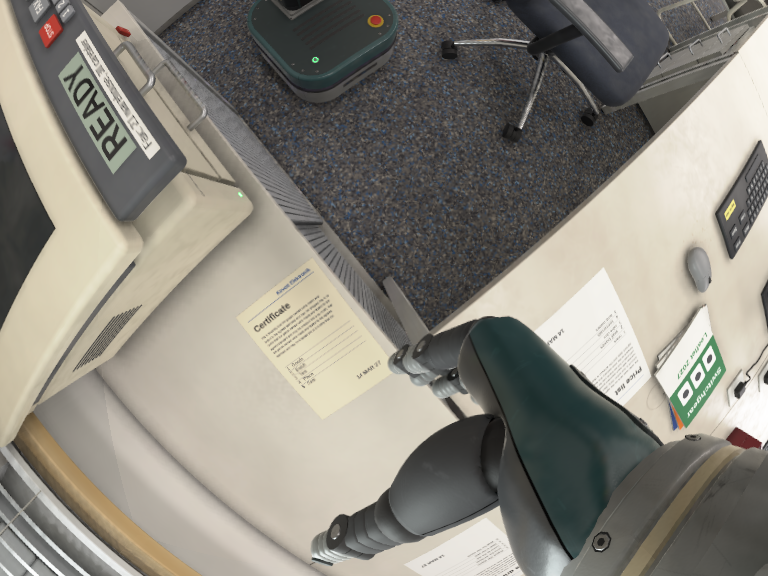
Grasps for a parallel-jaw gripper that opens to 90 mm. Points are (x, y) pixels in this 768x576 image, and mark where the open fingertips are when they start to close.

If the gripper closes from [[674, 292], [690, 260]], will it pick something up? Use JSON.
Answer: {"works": false, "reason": "finger_hits_object"}

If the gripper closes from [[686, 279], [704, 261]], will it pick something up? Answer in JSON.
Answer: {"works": true}

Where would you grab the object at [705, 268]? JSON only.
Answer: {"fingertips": [[685, 275], [699, 243]]}

